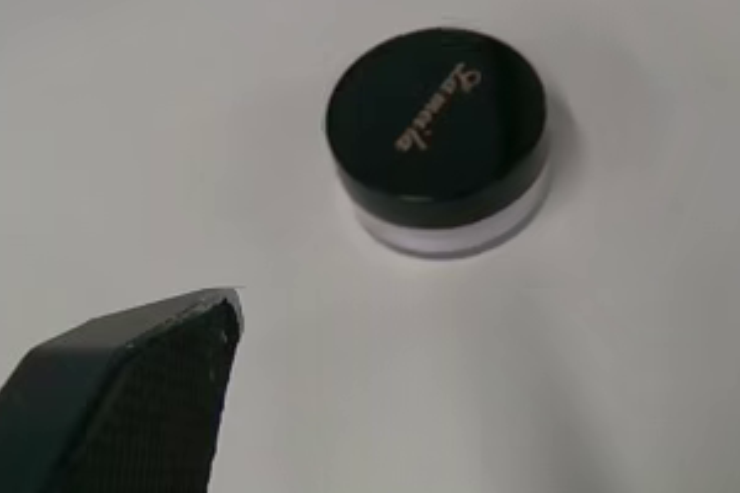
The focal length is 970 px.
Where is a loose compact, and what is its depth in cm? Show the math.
Position in the image: (440, 136)
Endpoints: (436, 28), (436, 257)
Size in the image = 257 - 28 = 229 px
Real size ≈ 6.0 cm
Distance from the camera = focal length × real size / size in the image = 970 × 6.0 / 229 = 25.4 cm
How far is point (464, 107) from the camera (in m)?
0.24
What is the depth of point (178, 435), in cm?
8.3
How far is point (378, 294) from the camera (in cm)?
24.0
